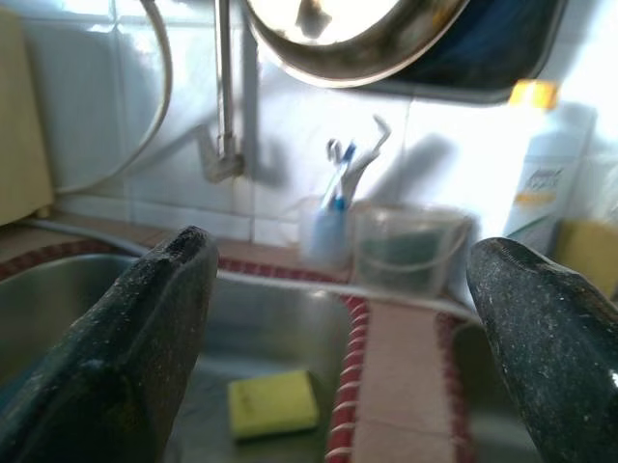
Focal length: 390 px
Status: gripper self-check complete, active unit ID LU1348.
Question: Kindly provide the distance between the spot at pixel (565,425) and the sponge at pixel (272,404).
Answer: 42.3 cm

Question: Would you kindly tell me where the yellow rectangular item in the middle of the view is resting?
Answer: In the metal sink basin.

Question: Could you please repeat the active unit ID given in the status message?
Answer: The active unit ID is LU1348.

Question: What's the depth to the sponge at pixel (272,404)?
Answer: 44.3 cm

Question: In the actual world, the spot at pixel (238,54) is how far from the spot at pixel (405,268)?
Answer: 32.1 cm

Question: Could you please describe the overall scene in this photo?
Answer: The photo shows a kitchen sink area with metal basins, a tiled wall behind and a yellow sponge in one basin. Along the back there are a cup holding some utensils, a clear container and a white bottle with an orange cap, while a round metal pan hangs above. Two dark gripper fingers reach in from the left and right sides.

Question: For the spot at pixel (463,176) and the spot at pixel (565,425), which is farther from the camera?
Answer: The spot at pixel (463,176)

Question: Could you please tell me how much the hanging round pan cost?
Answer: I'm sorry, but the pan's price can't be determined from this photo.

